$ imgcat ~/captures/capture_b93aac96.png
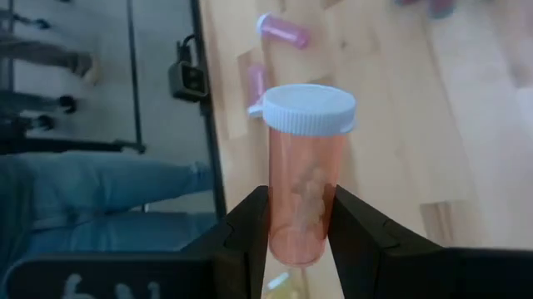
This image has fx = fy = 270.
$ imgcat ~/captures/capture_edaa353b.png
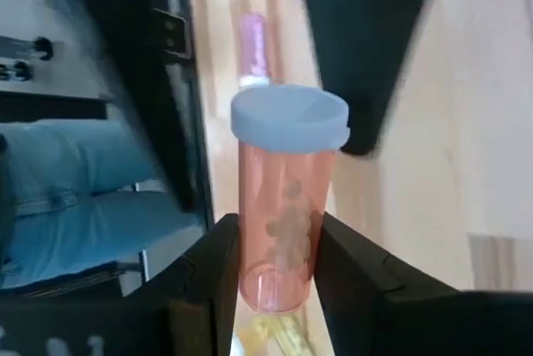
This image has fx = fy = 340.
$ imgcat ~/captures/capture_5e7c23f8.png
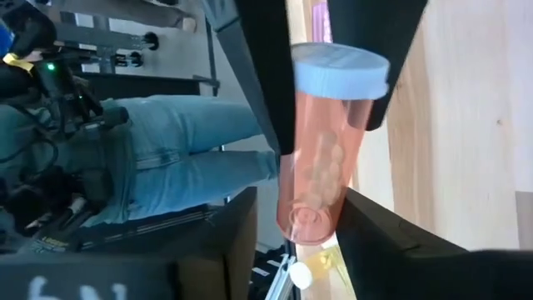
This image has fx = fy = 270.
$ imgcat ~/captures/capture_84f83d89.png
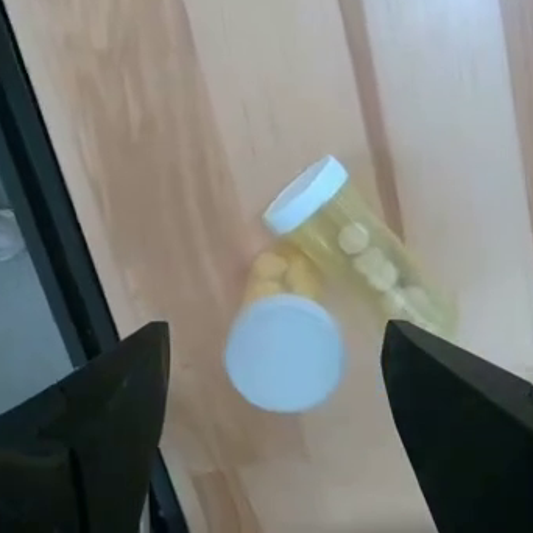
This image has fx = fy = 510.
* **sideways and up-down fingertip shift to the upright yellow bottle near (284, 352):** Right 0.1 cm; down 0.3 cm
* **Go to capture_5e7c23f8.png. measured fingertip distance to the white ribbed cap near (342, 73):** 6.1 cm
